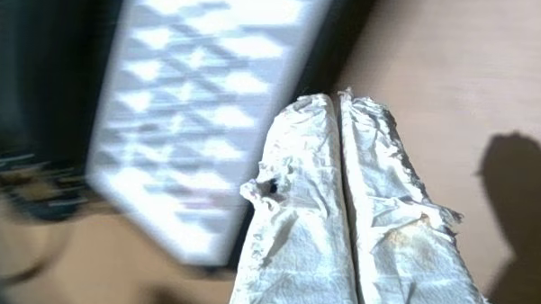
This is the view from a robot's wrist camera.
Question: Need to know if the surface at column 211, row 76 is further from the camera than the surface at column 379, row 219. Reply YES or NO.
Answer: YES

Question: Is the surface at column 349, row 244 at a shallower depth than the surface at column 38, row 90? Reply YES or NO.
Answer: YES

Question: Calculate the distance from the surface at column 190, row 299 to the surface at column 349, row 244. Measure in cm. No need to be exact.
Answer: approximately 23 cm

